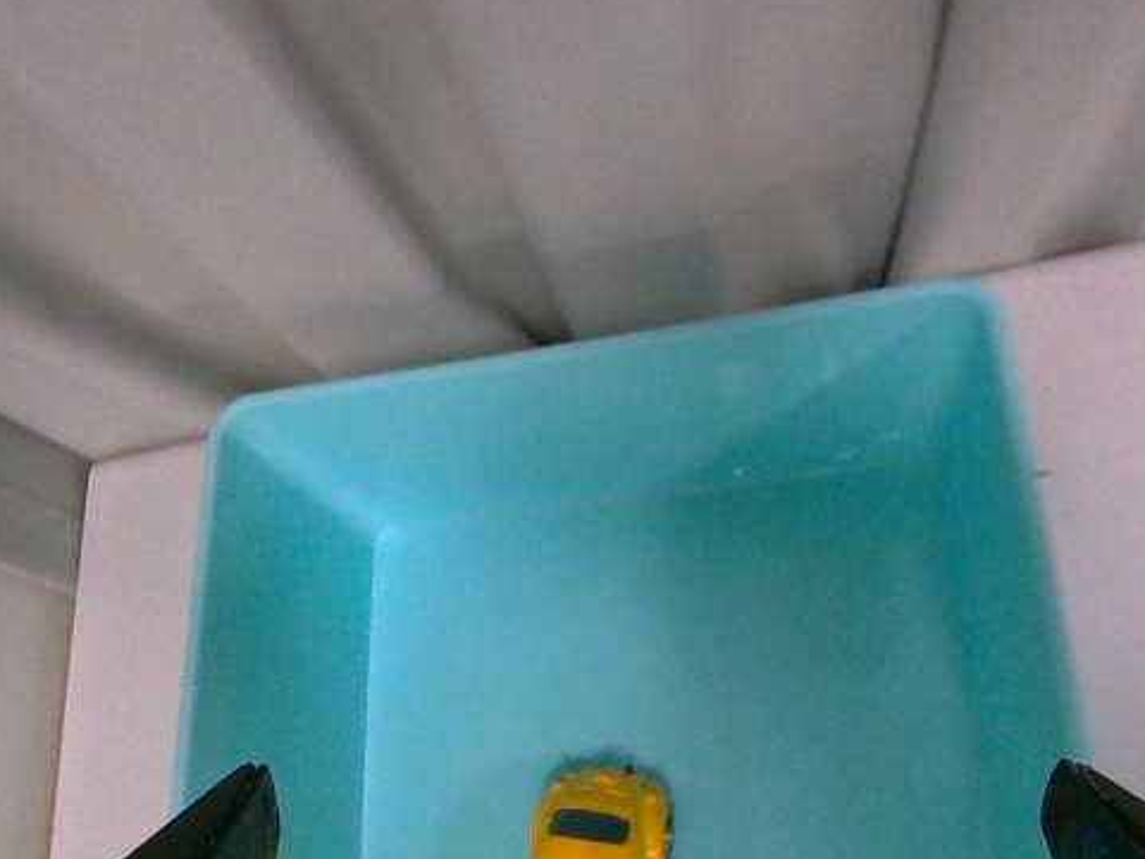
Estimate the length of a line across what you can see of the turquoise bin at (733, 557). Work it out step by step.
Real size ≈ 23.8 cm
Edges: (178, 774), (1073, 704)
Size in pixels = √((1073 - 178)² + (774 - 704)²) = 898 px
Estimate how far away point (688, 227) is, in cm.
30.7
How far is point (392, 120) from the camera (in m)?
0.263
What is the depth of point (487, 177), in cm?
28.4
